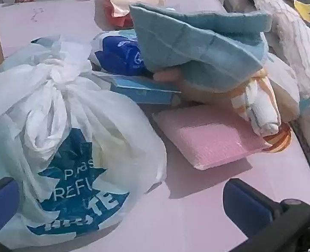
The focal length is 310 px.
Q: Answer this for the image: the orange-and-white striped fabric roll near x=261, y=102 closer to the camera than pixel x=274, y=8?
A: yes
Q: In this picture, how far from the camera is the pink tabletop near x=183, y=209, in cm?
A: 30.9 centimetres
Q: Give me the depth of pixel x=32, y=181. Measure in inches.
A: 8.8 inches
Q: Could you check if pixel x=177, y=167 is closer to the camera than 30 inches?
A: yes
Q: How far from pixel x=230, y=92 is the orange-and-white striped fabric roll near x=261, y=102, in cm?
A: 3.4 centimetres
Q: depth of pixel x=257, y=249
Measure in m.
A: 0.069 metres
